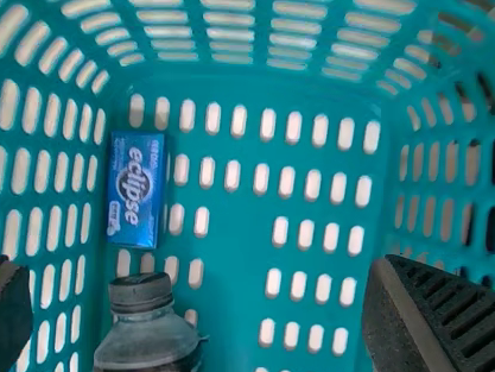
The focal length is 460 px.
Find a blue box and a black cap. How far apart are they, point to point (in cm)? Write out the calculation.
Blue box: pixel (138, 152), depth ≈ 30.2 cm
Black cap: pixel (135, 294), depth ≈ 28.1 cm
Offset across the image ≈ 8.9 cm
Depth offset = 30.2 - 28.1 = 2.1 cm
Total distance = √(offset across the image² + depth offset²) = √(8.9² + 2.1²) = 9.1 cm
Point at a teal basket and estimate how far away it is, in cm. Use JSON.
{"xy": [356, 107], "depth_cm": 31.4}
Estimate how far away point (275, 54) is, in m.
0.271
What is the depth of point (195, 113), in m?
0.320
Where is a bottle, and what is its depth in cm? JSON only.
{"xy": [148, 359], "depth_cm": 27.5}
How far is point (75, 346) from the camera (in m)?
0.310
